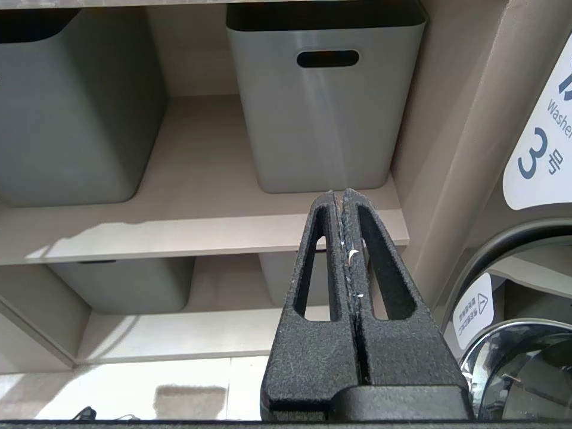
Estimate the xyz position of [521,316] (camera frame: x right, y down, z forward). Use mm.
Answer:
(187, 81, 288)

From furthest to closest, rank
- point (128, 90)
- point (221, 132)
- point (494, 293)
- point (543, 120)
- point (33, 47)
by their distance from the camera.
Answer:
1. point (221, 132)
2. point (128, 90)
3. point (33, 47)
4. point (494, 293)
5. point (543, 120)

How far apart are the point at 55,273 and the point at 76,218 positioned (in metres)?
0.26

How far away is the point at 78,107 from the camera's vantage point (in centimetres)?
53.0

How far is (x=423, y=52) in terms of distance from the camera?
0.47 meters

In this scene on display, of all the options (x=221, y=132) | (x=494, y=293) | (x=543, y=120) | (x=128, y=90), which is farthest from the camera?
(x=221, y=132)

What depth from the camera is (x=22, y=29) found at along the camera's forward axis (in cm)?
58.6

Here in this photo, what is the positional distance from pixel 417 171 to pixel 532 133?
0.870 feet

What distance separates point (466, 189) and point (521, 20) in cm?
18.4

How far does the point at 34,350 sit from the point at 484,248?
890 millimetres

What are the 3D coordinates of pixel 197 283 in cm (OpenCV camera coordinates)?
(-23.0, 18.3, 101.0)

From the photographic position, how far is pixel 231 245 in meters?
0.60

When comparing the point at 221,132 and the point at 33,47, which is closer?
the point at 33,47

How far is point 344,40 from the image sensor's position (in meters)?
0.45

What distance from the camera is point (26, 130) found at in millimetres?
548

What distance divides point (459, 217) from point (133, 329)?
0.81 m

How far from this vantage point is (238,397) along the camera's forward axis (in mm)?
854

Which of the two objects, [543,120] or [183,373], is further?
[183,373]

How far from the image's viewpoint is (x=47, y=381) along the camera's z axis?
0.90 m

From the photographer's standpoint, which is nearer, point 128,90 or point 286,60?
point 286,60

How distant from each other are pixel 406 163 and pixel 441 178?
14.6 centimetres

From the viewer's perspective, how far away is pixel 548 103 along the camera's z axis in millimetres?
236

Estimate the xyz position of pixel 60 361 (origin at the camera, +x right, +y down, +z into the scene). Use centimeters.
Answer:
(-50.1, 32.9, 86.7)
